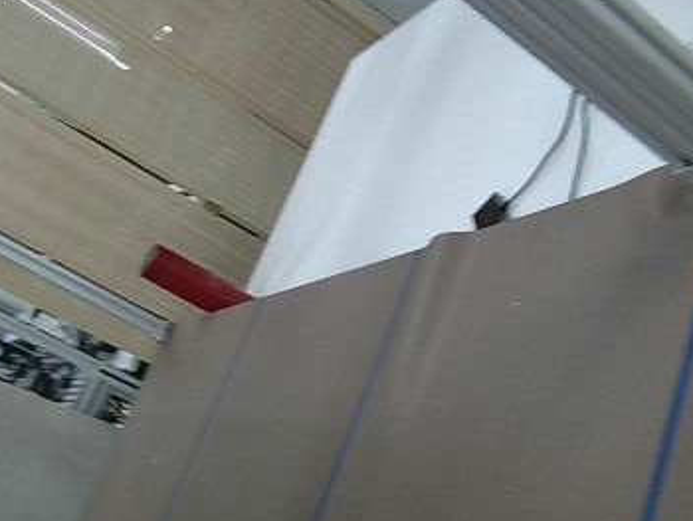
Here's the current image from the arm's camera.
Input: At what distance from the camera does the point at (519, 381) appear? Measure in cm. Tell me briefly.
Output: Measured from the camera, the point at (519, 381) is 68.4 centimetres away.
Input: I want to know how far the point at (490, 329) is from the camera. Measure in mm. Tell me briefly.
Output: The depth of the point at (490, 329) is 746 millimetres.
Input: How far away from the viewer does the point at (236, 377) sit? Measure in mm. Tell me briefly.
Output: Along the camera's viewing axis, the point at (236, 377) is 1102 millimetres out.
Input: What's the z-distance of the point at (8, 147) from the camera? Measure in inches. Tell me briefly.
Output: Along the camera's viewing axis, the point at (8, 147) is 75.5 inches out.
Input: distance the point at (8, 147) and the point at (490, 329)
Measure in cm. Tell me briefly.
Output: The distance of the point at (8, 147) from the point at (490, 329) is about 146.5 centimetres.
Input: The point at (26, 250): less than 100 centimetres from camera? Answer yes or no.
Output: no
